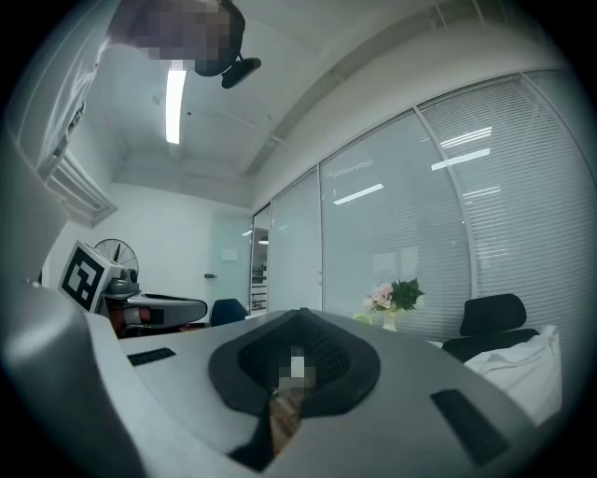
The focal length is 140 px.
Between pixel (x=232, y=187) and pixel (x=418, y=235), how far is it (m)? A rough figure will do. 3.17 meters
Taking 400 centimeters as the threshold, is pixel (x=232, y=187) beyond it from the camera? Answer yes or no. No.
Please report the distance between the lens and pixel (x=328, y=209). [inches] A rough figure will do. Somewhere near 51 inches.
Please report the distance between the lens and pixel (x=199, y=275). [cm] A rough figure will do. Looks like 213 centimeters.
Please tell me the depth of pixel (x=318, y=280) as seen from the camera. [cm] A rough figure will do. 127 centimeters, roughly.
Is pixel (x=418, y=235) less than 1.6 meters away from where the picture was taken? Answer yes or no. Yes.
